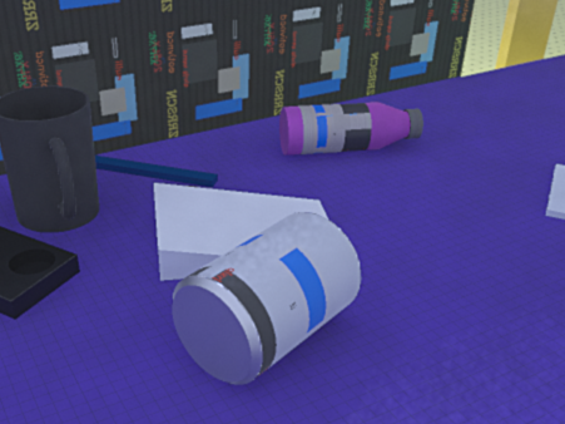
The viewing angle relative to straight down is 60 deg.
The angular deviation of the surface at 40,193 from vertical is 2 deg.
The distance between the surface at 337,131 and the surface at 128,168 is 0.207 m.
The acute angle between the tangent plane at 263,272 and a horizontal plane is 21 deg.
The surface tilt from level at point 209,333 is 90 deg.
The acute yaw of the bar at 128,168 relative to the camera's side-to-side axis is 15 deg.
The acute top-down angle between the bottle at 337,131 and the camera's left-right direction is 11 deg.
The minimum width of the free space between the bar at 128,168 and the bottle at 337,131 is 0.079 m.
